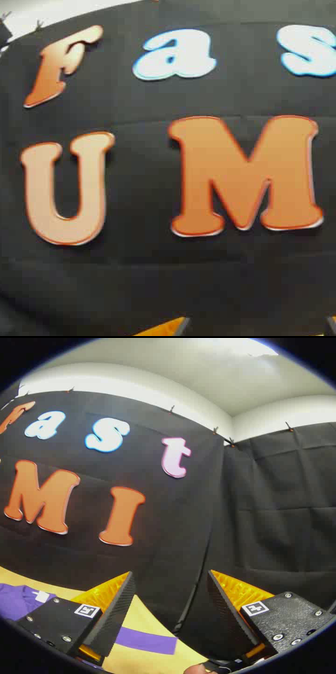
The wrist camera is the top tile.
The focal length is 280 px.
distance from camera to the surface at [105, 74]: 87.1 cm
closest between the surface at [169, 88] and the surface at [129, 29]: the surface at [169, 88]
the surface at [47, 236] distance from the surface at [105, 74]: 60.5 cm
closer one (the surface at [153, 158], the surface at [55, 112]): the surface at [153, 158]
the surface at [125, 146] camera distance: 76.3 cm
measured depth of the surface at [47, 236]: 77.8 cm
